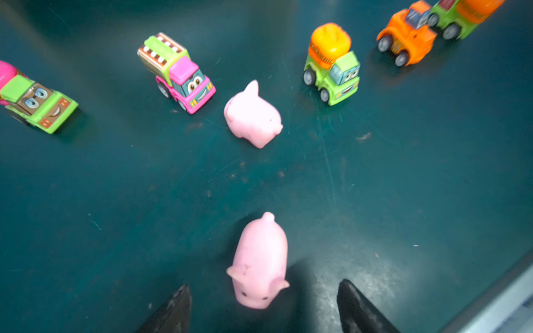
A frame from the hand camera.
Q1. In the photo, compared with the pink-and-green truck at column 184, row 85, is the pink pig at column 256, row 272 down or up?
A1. Down

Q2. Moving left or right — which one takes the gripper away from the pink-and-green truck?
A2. Right

